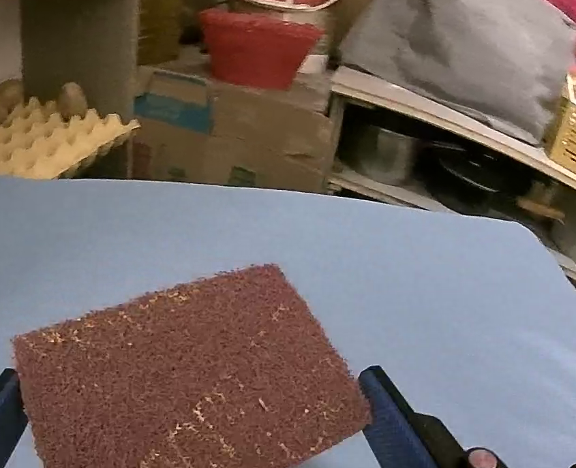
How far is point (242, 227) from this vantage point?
37.7 cm

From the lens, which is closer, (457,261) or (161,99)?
(457,261)

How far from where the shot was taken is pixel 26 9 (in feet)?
1.99

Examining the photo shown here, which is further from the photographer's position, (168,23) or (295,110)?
(168,23)

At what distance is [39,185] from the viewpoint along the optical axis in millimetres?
372

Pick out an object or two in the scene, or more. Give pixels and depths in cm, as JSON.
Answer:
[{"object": "blue table", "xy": [428, 302], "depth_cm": 35.3}]

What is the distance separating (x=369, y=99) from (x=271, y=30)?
20.6 cm

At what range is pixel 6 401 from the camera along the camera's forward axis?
77 millimetres

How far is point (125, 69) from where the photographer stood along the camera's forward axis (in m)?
0.64

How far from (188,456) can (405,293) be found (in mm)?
297

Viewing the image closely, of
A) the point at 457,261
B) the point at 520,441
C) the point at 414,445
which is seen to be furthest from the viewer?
the point at 457,261

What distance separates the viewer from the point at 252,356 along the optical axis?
10.8 centimetres

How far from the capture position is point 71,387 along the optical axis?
0.09 m

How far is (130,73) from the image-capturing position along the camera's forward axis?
648mm

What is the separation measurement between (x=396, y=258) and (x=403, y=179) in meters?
0.55

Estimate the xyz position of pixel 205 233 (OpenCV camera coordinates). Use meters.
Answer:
(-0.071, -0.001, 0.358)

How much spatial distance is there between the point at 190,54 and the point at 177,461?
961 mm

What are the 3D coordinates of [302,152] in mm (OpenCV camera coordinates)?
(26, -130, 673)
